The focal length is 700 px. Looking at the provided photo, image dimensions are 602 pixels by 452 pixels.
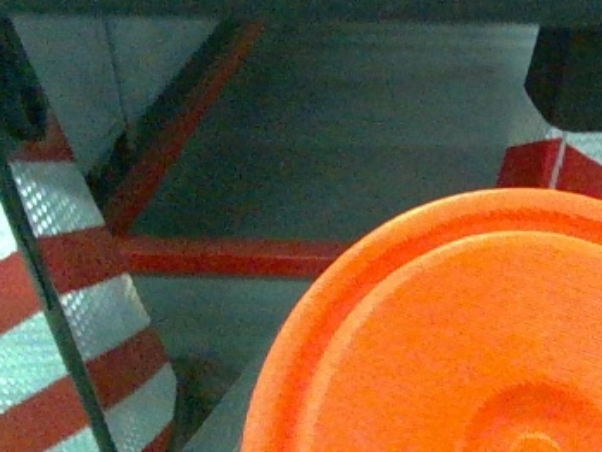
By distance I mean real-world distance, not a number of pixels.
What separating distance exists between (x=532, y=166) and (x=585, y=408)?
57.2cm

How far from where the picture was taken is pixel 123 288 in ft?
2.496

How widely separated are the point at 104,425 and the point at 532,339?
2.272ft

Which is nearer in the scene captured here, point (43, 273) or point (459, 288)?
point (459, 288)

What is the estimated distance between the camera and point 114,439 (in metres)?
0.712

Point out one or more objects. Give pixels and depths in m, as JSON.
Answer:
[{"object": "round orange disc", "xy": [539, 432], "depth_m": 0.060}]

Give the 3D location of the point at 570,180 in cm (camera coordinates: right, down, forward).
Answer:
(22.9, -3.9, 56.8)

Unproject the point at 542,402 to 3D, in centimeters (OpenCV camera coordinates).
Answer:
(2.1, 1.6, 6.0)

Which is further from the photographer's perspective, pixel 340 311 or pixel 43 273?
pixel 43 273

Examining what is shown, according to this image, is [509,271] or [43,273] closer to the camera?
[509,271]

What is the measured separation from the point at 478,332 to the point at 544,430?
0.011 m

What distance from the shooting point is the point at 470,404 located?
0.062m

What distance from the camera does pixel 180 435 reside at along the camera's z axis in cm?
86.8

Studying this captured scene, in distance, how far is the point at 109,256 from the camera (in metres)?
0.731

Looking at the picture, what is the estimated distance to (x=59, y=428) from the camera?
692 mm

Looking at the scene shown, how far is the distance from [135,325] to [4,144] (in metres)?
0.267

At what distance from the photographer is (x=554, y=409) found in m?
0.060

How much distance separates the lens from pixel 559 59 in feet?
1.787
